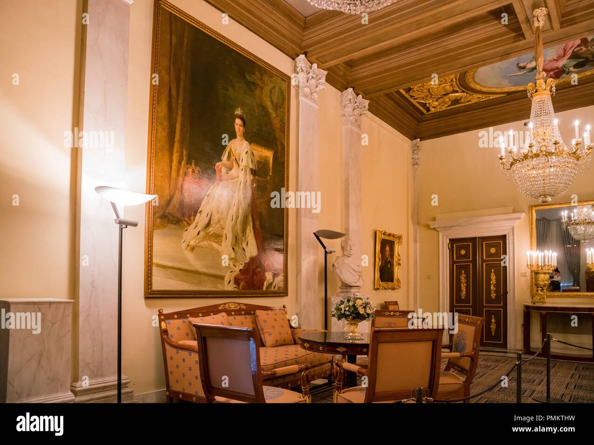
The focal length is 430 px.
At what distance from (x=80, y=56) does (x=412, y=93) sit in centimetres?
759

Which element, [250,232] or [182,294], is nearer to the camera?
[182,294]

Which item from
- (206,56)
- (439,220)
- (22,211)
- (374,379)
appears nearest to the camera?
(374,379)

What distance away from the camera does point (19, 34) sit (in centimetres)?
397

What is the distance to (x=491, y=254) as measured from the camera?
34.6 feet

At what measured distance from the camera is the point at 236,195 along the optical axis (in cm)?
617

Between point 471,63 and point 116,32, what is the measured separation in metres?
6.13

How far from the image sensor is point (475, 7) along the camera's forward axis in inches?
249

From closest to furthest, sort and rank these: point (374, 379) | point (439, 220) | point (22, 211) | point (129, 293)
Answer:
point (374, 379), point (22, 211), point (129, 293), point (439, 220)

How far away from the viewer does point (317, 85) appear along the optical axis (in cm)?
791

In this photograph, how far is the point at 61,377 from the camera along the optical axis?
11.5 ft

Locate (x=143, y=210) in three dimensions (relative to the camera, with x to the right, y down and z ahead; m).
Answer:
(-1.74, -0.13, 4.92)

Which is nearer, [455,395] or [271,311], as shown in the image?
[455,395]

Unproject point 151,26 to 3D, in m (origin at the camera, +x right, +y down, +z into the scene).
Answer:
(-1.74, -2.35, 5.22)

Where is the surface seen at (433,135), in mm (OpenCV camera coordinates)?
(3694, -2366, 11770)

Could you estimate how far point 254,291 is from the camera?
6.36 meters

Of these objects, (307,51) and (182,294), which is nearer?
(182,294)

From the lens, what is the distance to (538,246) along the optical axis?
9854 mm

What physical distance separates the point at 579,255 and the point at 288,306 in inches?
256

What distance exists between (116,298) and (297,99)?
4.74 meters

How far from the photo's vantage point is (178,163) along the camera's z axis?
211 inches

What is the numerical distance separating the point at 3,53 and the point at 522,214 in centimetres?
1009

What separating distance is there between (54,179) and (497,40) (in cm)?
709
